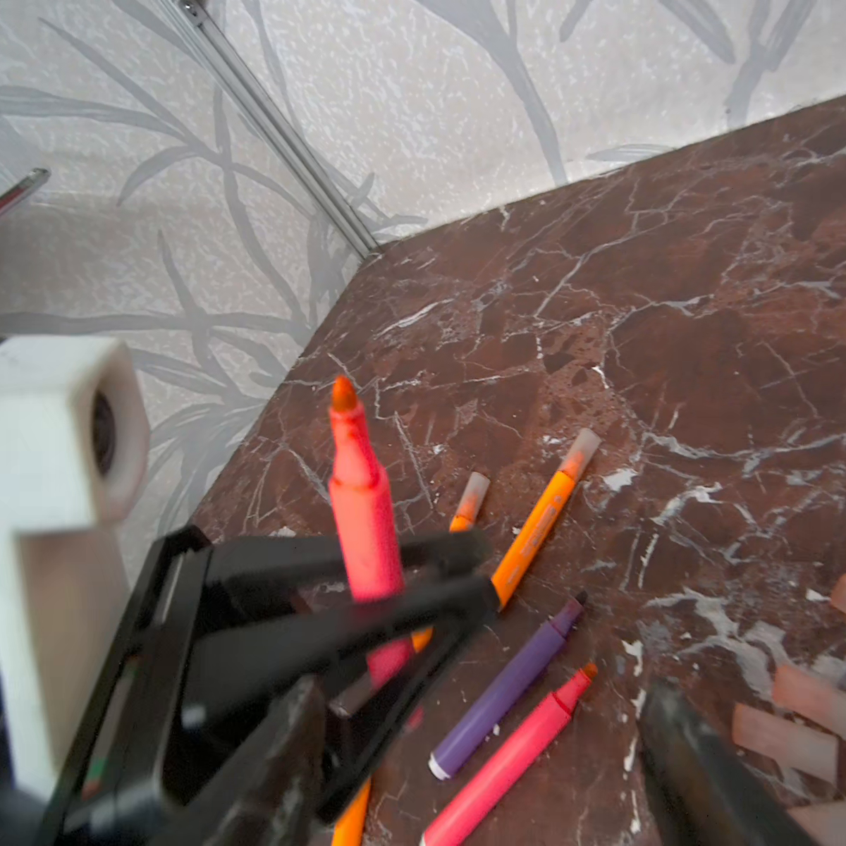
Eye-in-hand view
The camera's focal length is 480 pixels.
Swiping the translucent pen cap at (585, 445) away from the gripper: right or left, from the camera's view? right
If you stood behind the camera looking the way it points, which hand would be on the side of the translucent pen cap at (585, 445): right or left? right
